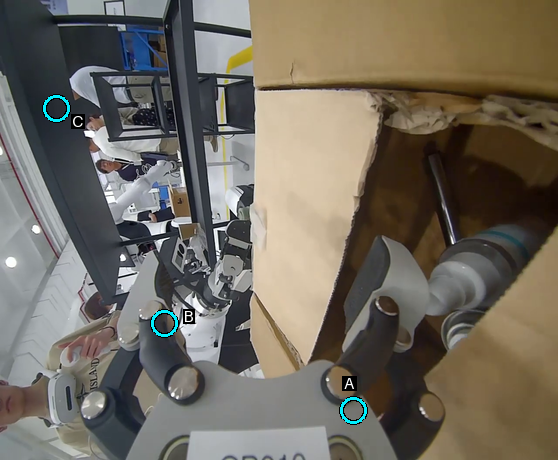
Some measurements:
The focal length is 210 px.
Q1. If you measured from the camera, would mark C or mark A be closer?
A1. mark A

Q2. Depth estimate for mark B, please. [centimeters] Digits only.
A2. 7.5

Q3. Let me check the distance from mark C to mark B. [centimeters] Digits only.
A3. 69.8

